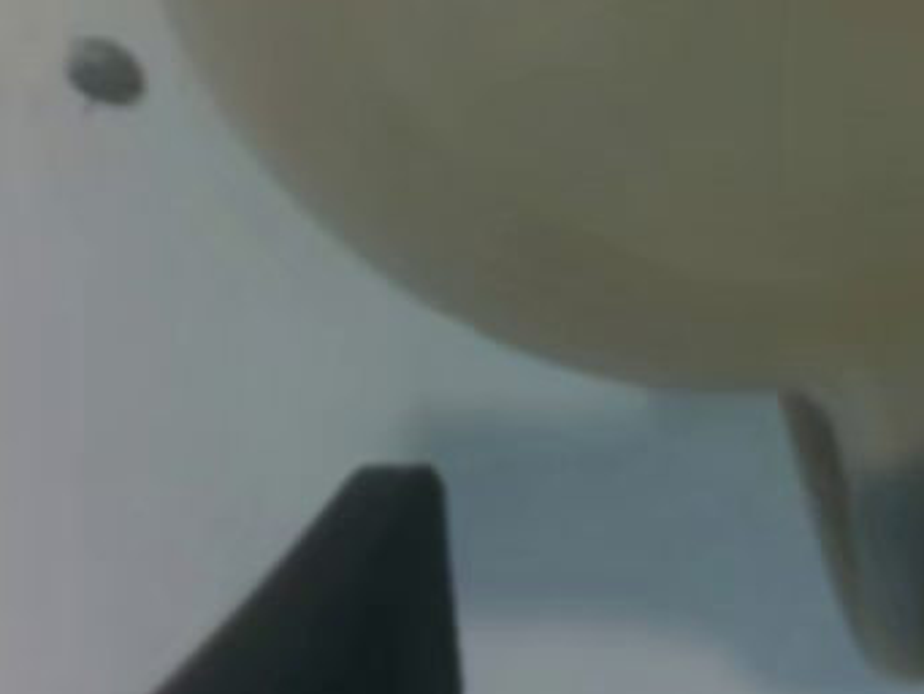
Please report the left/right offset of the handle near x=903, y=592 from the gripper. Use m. 0.017 m right.
